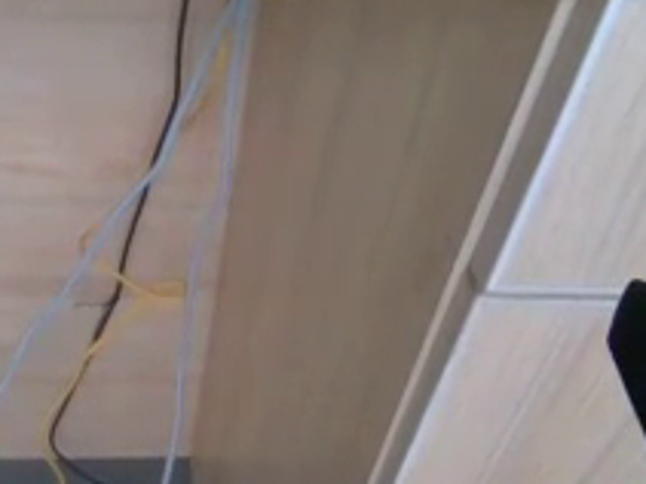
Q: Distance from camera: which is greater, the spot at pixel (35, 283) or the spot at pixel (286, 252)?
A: spot at pixel (35, 283)
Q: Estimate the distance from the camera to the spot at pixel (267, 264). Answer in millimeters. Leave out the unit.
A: 766
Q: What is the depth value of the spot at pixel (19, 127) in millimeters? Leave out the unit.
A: 874
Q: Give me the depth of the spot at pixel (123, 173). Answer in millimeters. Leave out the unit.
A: 922
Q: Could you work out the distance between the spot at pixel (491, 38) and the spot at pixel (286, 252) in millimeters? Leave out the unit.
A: 340
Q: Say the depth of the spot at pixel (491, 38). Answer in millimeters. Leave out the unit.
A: 391
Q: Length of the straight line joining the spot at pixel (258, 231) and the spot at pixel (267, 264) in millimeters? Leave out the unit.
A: 50
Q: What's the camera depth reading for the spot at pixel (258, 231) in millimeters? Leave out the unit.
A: 808
